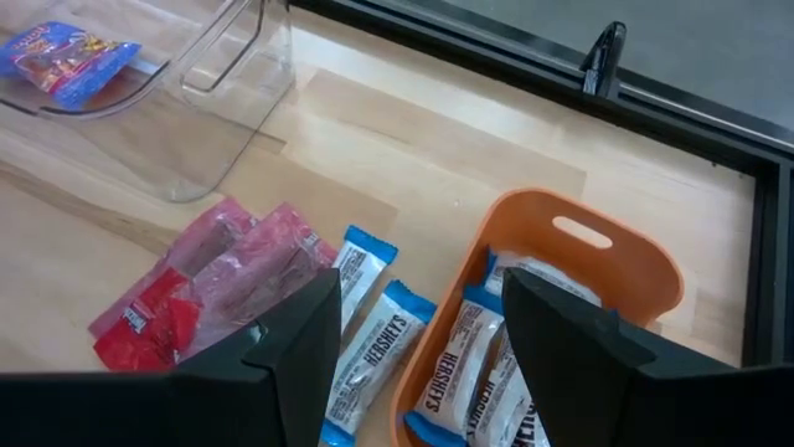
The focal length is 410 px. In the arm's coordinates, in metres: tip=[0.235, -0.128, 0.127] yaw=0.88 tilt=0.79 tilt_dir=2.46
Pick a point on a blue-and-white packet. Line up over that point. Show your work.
Blue-and-white packet: pixel (401, 316)
Spot straight below the gripper: (420, 337)
Error right in the picture ≈ -0.008 m
Error up in the picture ≈ 0.019 m
Picture right, in the arm's axes = (cos(yaw), sin(yaw)) = (cos(0.88), sin(0.88)) = (0.637, 0.771)
Picture up, in the arm's axes = (-sin(yaw), cos(yaw)) = (-0.771, 0.637)
Move = error right × picture right + error up × picture up = -0.008 × (0.637, 0.771) + 0.019 × (-0.771, 0.637) = (-0.020, 0.006) m
Target = tip + move = (0.235, -0.128) + (-0.020, 0.006) = (0.215, -0.122) m
Distance to move = √((-0.020)² + 0.006²) = 0.021 m
Lined up already (within 0.02 m)? 0.021 ≥ 0.02, so no
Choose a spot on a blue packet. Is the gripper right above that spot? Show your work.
Blue packet: pixel (56, 55)
Spot straight below the gripper: (420, 337)
Error right in the picture ≈ -0.268 m
Error up in the picture ≈ 0.212 m
Picture right, in the arm's axes = (cos(yaw), sin(yaw)) = (cos(0.88), sin(0.88)) = (0.637, 0.771)
Picture up, in the arm's axes = (-sin(yaw), cos(yaw)) = (-0.771, 0.637)
Move = error right × picture right + error up × picture up = -0.268 × (0.637, 0.771) + 0.212 × (-0.771, 0.637) = (-0.334, -0.072) m
Target = tip + move = (0.235, -0.128) + (-0.334, -0.072) = (-0.099, -0.200) m
Distance to move = √((-0.334)² + (-0.072)²) = 0.342 m
Lined up (within 0.02 m)? 0.342 ≥ 0.02, so no
